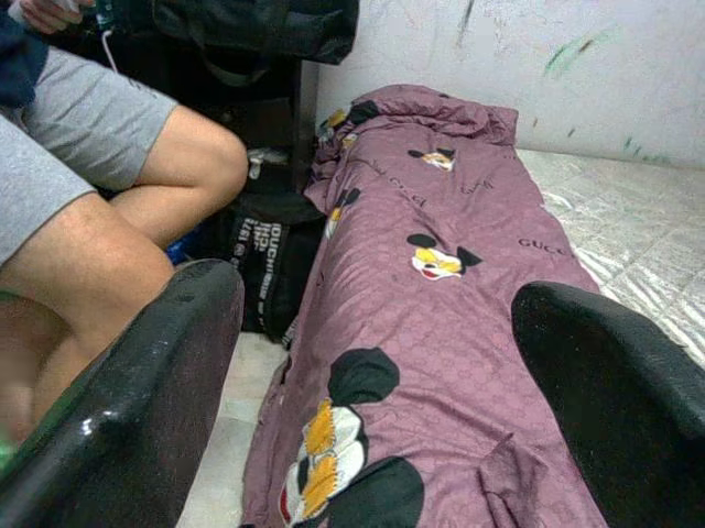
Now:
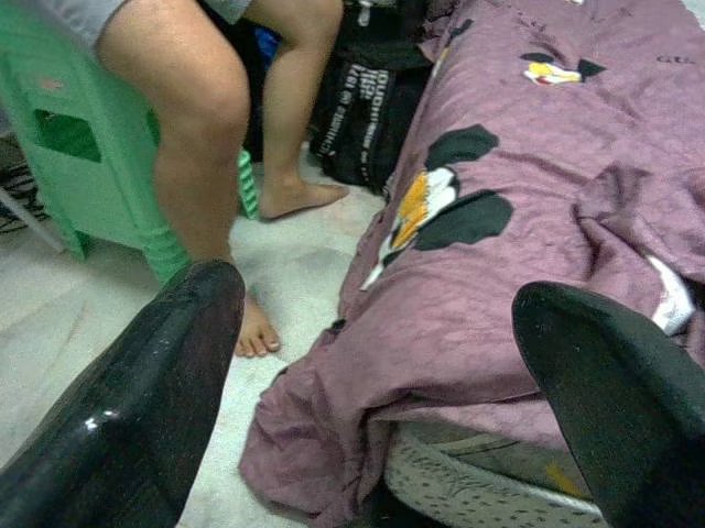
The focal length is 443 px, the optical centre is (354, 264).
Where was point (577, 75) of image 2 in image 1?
[458, 262]
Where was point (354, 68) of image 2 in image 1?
[246, 222]
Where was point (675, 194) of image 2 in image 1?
[568, 497]
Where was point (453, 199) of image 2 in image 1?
[362, 464]
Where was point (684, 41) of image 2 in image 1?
[536, 222]
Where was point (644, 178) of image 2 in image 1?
[540, 468]
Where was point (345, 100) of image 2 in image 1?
[239, 252]
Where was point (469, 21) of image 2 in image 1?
[357, 191]
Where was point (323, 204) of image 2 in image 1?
hidden
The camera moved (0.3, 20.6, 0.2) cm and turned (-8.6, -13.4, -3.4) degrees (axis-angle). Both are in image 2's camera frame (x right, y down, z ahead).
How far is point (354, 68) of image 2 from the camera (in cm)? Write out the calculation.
Same point in image 1: (246, 222)
Lens distortion: small
Corrected for the turn = (246, 222) rotated by (8.6, 13.4, 3.4) degrees = (355, 152)
Parallax in y = 152 - 68 = 84 px
Pixels from centre = 152 - 264 = -112 px
Depth = (focal length × move down - pixels from centre × move ahead) / parallax = (443 × 20.6 - (-112) × 0.2) / 84 = (9125.8 - (-22.4)) / 84 = 9148.2 / 84 = 108.9 cm
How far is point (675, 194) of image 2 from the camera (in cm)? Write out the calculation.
Same point in image 1: (568, 497)
Lens distortion: small
Corrected for the turn = (568, 497) rotated by (8.6, 13.4, 3.4) degrees = (678, 461)
Parallax in y = 461 - 194 = 267 px
Pixels from centre = 461 - 264 = 197 px
Depth = (focal length × move down - pixels from centre × move ahead) / parallax = (443 × 20.6 - 197 × 0.2) / 267 = (9125.8 - 39.4) / 267 = 9086.4 / 267 = 34.0 cm
